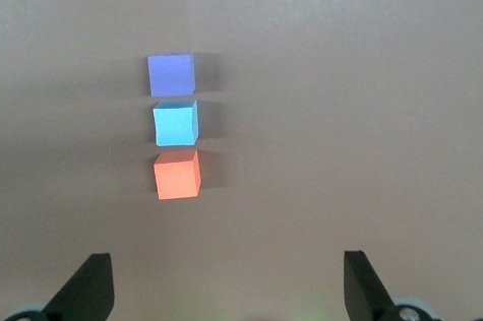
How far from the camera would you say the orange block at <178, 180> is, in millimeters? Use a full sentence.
The distance between the lens and the orange block at <178, 180> is 629 mm.
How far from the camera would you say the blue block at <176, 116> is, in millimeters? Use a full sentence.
The distance between the lens and the blue block at <176, 116> is 600 mm.
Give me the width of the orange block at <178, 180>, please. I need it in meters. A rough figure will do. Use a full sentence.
The real width of the orange block at <178, 180> is roughly 0.07 m.
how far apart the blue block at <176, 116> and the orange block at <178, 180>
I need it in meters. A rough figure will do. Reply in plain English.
Straight-line distance, the blue block at <176, 116> to the orange block at <178, 180>: 0.11 m.
